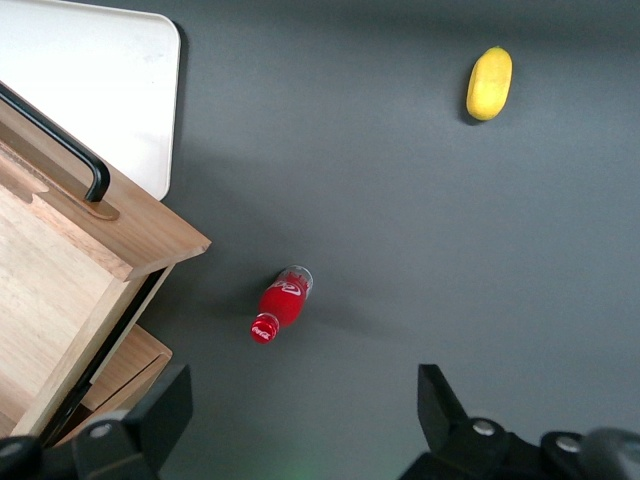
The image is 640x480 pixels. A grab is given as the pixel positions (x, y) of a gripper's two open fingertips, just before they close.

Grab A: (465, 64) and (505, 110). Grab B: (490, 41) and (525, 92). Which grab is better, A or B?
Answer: A

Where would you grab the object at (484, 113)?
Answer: [[460, 81], [510, 88]]

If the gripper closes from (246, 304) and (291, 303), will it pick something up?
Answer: No

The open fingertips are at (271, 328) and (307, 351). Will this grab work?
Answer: No

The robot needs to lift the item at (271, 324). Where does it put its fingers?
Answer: [[250, 310], [287, 331]]

